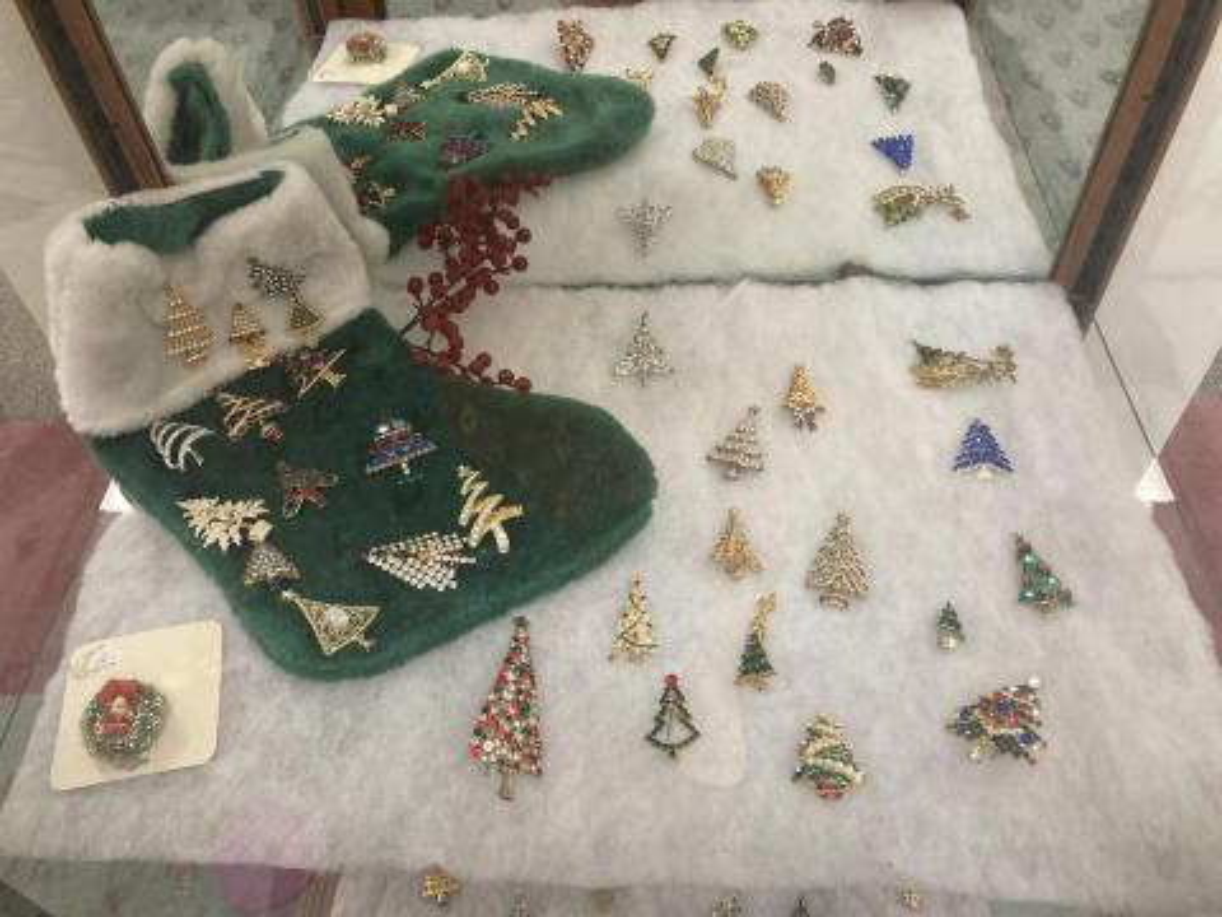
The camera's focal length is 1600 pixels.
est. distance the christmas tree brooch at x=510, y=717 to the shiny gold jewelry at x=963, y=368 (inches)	12.0
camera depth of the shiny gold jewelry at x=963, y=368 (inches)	32.5
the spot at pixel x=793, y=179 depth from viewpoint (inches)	37.0
